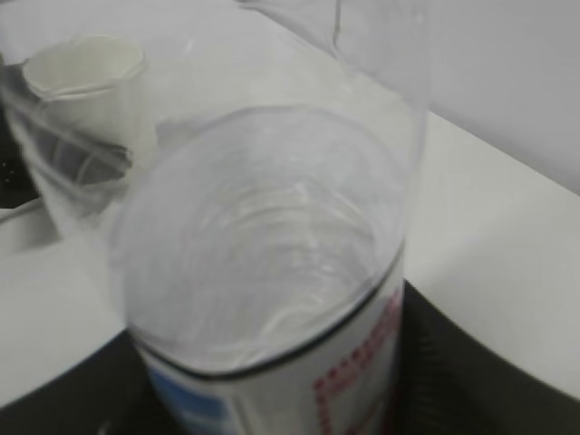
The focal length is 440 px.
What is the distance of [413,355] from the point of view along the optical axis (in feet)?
0.28

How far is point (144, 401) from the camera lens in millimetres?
73

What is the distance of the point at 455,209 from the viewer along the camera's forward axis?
311 mm

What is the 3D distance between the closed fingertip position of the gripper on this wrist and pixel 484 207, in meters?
0.23

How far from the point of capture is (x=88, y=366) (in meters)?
0.08

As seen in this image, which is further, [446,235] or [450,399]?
[446,235]

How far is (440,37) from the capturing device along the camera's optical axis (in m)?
0.40

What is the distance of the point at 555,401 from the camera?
64 mm

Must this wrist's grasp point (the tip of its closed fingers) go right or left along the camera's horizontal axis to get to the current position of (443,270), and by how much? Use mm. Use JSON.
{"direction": "right", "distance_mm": 93}

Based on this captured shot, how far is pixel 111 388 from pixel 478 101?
15.39 inches

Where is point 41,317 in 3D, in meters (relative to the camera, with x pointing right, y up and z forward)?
(-0.143, -0.066, 0.256)

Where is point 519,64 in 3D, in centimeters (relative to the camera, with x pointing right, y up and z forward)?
(17.4, 10.5, 34.4)

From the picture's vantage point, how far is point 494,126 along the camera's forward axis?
384mm

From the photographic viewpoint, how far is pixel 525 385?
0.225ft

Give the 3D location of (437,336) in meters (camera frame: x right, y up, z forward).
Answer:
(0.027, -0.025, 0.084)

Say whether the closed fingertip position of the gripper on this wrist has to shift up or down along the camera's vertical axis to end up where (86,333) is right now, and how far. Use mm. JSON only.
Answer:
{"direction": "down", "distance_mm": 47}

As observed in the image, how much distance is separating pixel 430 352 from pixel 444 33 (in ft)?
1.24

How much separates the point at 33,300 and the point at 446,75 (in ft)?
1.22

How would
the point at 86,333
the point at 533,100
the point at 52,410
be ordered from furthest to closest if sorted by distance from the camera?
the point at 533,100 → the point at 86,333 → the point at 52,410

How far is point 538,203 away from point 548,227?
2.4cm

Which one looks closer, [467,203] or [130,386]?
[130,386]

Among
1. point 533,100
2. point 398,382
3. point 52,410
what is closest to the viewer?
point 52,410

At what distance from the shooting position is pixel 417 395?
0.08 metres

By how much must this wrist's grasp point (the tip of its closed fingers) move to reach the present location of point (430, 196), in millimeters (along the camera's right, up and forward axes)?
(102, 29, 203)

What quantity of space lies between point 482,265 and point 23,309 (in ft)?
0.90

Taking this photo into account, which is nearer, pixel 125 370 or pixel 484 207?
pixel 125 370

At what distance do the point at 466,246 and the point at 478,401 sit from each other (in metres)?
0.24
